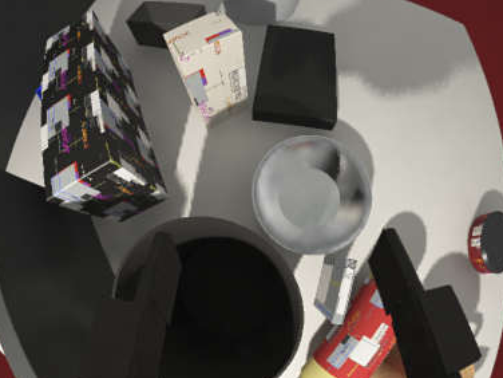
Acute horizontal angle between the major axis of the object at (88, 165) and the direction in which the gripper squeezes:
65 degrees
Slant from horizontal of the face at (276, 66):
0 degrees
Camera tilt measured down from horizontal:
76 degrees
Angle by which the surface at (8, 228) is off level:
90 degrees
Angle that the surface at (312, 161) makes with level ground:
35 degrees
